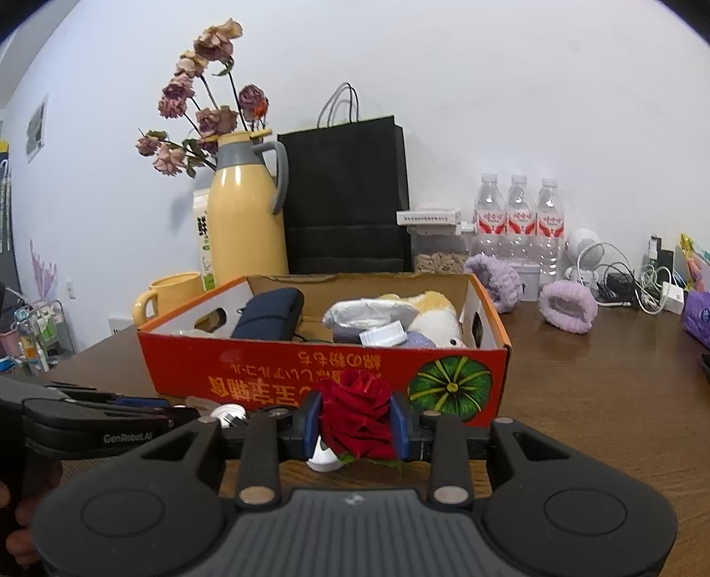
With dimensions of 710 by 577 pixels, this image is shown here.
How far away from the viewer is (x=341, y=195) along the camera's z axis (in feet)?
1.915

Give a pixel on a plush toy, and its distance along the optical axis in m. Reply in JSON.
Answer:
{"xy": [437, 320], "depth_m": 0.318}

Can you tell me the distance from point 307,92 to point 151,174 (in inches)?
22.68

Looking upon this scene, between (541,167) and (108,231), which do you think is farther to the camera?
(108,231)

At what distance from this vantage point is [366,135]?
0.524 m

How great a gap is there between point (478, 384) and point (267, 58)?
0.850 meters

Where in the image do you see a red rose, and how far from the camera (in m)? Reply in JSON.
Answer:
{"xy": [357, 420], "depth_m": 0.129}

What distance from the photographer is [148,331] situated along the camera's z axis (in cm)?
28.3

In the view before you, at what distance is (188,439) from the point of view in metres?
0.079

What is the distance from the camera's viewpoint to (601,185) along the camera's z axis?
50.6 centimetres

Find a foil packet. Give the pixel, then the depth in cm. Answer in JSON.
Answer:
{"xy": [368, 313], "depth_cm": 28.3}

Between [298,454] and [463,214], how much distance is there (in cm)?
64.1

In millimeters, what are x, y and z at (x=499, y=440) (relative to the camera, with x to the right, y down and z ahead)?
(38, 32, 78)

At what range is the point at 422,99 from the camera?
0.563m

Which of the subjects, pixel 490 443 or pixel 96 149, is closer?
pixel 490 443

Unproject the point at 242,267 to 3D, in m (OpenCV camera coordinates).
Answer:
(-0.188, -0.087, 0.520)

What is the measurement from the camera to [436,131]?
0.581 metres

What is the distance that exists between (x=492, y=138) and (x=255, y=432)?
68.6cm

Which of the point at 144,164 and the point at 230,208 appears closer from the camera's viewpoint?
the point at 230,208

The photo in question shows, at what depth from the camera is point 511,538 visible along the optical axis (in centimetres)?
4.1
